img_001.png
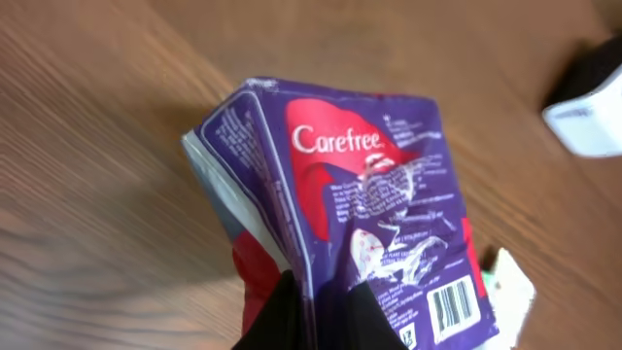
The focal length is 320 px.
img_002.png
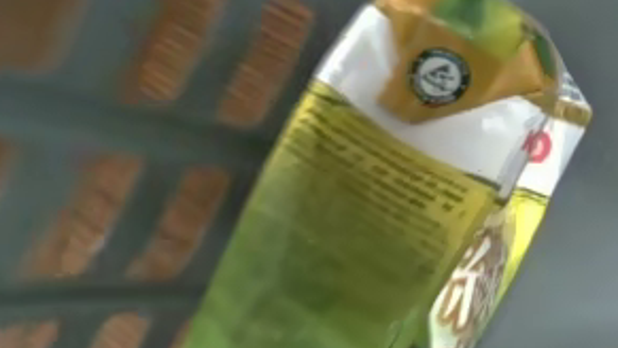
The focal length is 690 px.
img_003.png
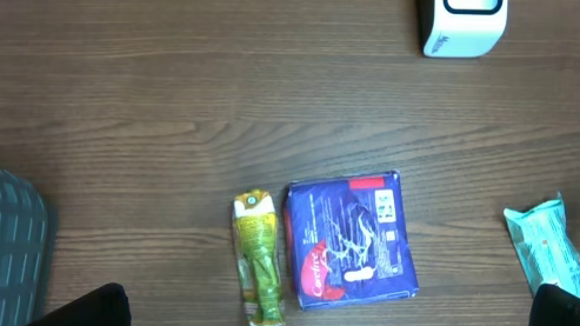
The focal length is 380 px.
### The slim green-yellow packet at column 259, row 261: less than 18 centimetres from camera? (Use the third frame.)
No

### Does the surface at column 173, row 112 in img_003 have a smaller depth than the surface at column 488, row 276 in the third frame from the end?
No

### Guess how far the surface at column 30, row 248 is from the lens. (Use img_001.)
20.9 centimetres

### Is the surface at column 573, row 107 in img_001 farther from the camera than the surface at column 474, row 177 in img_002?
Yes

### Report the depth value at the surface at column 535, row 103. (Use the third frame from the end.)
35.7 centimetres

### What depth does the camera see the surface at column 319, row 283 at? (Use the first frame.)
8.0 centimetres

